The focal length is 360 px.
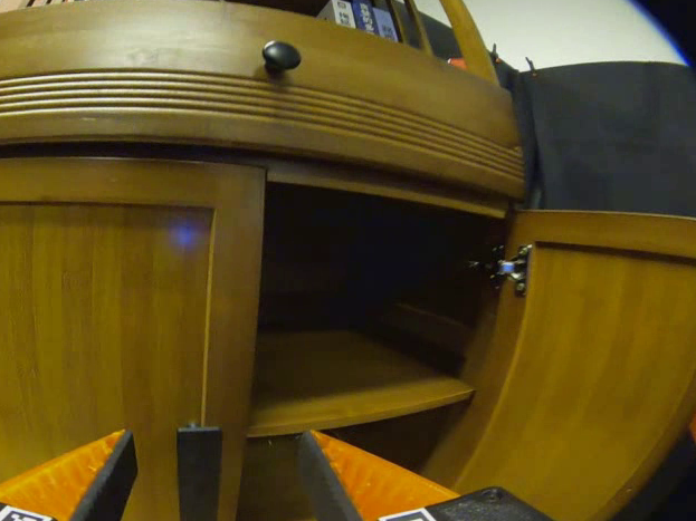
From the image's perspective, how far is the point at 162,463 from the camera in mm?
212

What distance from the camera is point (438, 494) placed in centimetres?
9.4

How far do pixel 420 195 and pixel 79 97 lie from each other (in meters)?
0.262

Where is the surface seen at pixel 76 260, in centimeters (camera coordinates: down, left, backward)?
(-0.1, 16.0, -16.9)

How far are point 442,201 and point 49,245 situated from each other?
0.992 feet

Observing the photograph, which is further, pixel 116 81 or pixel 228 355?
pixel 228 355

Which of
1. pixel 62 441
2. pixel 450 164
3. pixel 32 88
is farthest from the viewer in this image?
pixel 450 164

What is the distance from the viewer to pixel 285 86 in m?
0.215

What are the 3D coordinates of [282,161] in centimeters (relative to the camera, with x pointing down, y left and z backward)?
(-7.5, 4.1, -22.8)

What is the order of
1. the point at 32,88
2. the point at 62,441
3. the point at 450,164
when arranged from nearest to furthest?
the point at 32,88 < the point at 62,441 < the point at 450,164

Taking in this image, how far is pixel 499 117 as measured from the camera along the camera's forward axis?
0.334 meters

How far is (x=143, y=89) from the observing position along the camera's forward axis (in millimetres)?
170

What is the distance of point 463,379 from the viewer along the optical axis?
1.310ft

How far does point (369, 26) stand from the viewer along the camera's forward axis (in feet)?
1.474

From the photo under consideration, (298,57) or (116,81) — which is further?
(298,57)

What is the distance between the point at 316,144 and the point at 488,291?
271mm

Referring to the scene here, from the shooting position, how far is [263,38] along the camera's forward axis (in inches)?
8.13

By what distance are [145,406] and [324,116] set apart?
0.867 ft

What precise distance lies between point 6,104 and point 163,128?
0.111m

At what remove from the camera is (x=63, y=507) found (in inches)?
2.11

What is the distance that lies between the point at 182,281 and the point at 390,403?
0.813ft

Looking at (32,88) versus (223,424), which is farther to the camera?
(223,424)

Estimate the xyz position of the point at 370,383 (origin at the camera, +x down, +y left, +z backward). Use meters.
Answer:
(0.154, -0.033, -0.384)
